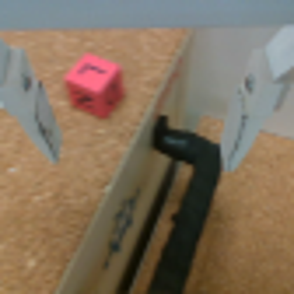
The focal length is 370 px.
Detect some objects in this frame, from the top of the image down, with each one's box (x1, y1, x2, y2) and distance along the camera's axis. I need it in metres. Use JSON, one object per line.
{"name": "pink cube", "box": [66, 52, 122, 119], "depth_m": 0.293}
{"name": "black curved handle", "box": [147, 116, 220, 294], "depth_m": 0.374}

